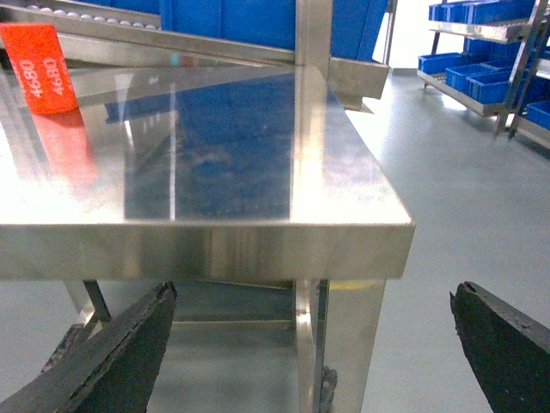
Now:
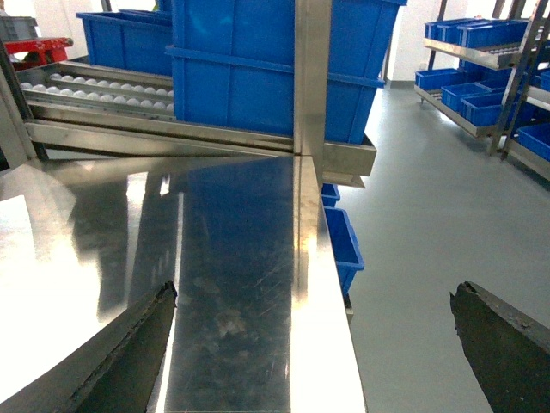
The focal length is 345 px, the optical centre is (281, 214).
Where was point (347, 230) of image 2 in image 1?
hidden
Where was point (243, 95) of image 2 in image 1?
[239, 2]
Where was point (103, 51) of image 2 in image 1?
out of view
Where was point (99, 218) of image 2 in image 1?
hidden
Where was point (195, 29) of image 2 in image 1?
out of view
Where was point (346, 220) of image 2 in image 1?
hidden
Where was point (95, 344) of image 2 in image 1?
on the gripper
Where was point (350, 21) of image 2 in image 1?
out of view
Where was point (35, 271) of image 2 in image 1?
out of view
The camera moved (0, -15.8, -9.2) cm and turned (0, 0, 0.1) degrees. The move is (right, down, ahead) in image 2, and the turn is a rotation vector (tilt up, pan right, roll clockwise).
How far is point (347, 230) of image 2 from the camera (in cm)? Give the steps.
Same point in image 1: hidden, so can't triangulate
Depth ≈ 123.8 cm
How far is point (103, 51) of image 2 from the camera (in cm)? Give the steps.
Same point in image 1: out of view, so can't triangulate
Depth ≈ 114.6 cm
